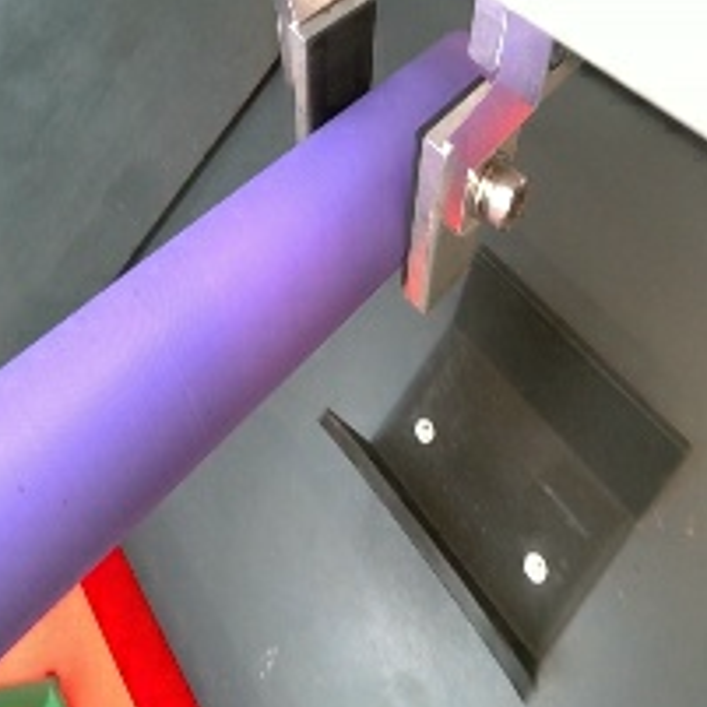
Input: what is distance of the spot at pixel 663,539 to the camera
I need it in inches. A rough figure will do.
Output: 10
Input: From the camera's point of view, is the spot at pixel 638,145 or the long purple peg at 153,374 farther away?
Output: spot at pixel 638,145
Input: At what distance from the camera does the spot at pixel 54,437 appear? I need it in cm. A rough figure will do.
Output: 10
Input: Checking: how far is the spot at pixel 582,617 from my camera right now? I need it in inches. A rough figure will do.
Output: 11
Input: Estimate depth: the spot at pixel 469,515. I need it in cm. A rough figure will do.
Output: 29
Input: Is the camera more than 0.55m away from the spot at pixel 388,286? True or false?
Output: False.
